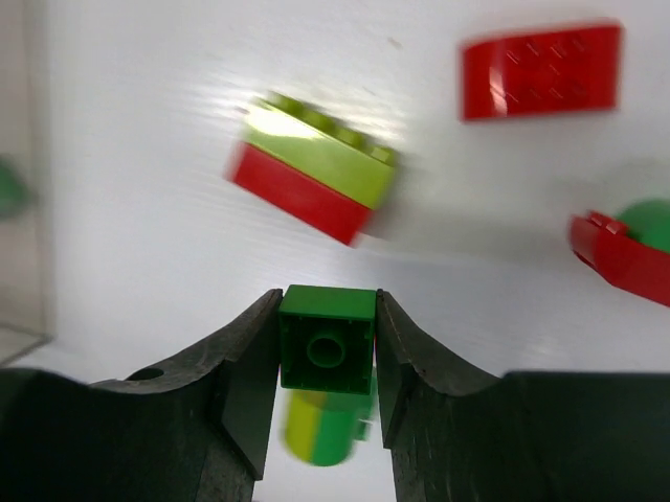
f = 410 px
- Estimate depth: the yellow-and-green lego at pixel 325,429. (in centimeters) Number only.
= 18.8
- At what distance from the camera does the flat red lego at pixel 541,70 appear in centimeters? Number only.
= 15.7
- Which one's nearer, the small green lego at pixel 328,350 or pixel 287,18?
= small green lego at pixel 328,350
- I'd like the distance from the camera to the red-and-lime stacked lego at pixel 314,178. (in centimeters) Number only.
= 17.0
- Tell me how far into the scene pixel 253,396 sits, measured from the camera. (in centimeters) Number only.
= 9.8
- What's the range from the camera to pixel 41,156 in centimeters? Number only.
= 23.1
